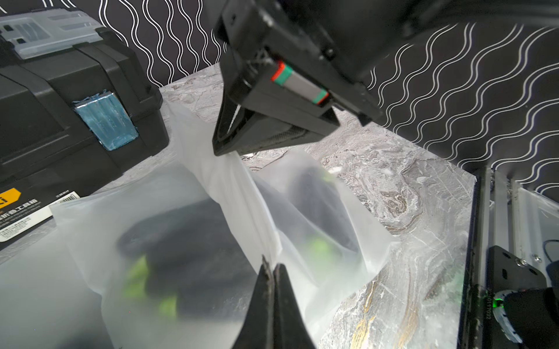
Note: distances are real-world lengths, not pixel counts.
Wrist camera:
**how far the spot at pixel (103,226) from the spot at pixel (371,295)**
Estimated: 0.385 m.

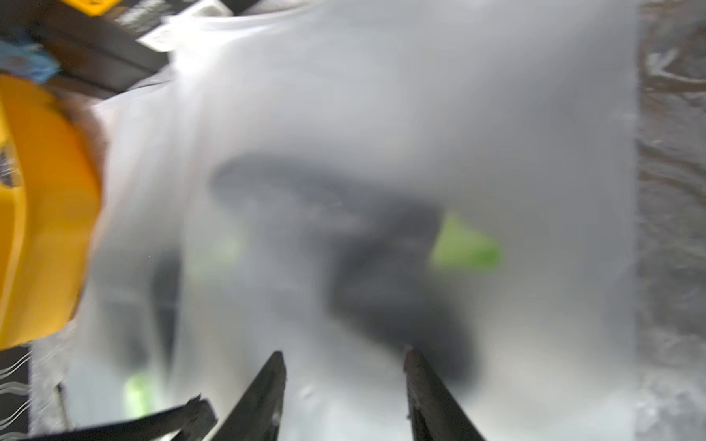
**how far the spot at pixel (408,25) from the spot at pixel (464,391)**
Estimated: 0.176 m.

